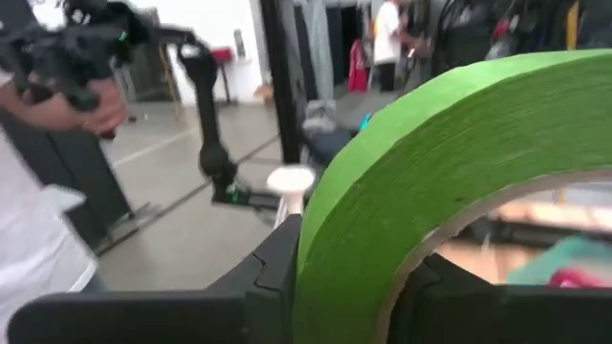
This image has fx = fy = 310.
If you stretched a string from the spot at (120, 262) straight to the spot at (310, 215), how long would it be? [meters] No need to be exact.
Roughly 2.51 m in a straight line.
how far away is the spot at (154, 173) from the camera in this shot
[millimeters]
3468 mm from the camera.
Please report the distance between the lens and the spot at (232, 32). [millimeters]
Depth: 5035 mm.
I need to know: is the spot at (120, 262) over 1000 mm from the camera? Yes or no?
Yes.
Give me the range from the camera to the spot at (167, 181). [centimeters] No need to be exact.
324 cm or so.
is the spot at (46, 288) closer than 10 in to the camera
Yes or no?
No.
